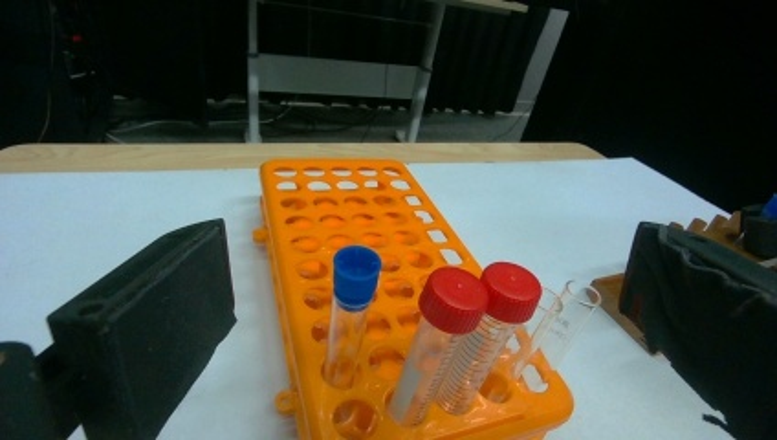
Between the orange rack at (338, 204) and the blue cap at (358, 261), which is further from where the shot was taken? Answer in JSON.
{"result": "orange rack"}

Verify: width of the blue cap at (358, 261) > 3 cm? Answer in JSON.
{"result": false}

